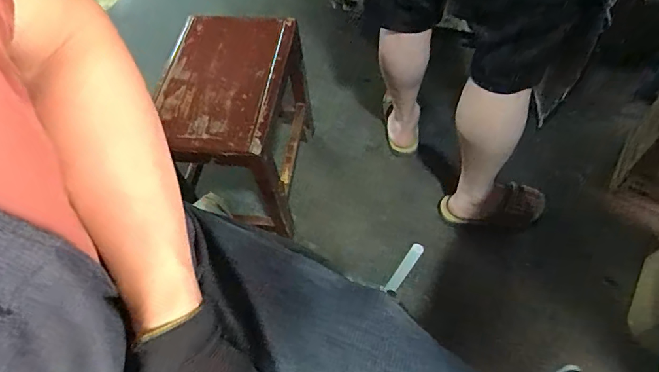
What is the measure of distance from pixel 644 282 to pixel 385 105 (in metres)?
0.791

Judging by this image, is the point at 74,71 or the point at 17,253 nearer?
the point at 17,253

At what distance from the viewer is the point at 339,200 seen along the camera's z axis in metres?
1.180

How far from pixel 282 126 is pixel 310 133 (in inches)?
3.21

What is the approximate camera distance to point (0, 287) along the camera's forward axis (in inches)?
8.02

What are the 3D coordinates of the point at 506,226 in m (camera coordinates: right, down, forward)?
(0.447, 0.103, 1.121)

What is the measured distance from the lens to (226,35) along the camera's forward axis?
92.2 centimetres

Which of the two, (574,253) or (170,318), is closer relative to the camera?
(170,318)

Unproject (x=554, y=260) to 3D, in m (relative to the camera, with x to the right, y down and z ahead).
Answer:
(0.548, 0.181, 1.079)

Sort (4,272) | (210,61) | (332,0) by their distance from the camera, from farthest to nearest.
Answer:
(332,0)
(210,61)
(4,272)

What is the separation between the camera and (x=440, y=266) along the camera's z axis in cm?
111.5

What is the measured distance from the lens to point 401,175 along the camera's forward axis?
46.46 inches

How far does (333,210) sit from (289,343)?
859 millimetres

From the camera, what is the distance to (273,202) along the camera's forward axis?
89.8 centimetres

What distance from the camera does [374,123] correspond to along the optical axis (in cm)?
135.7

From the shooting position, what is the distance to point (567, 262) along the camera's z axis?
3.514 feet

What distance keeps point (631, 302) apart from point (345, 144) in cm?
79.8

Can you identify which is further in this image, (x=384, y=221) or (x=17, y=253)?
(x=384, y=221)

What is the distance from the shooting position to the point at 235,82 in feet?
2.763

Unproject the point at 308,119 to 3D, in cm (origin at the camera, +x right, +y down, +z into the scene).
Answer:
(-5.4, -17.6, 117.3)

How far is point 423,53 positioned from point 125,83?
2.390 feet

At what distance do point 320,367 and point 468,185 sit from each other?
791 millimetres

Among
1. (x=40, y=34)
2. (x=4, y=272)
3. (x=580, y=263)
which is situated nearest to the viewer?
(x=4, y=272)
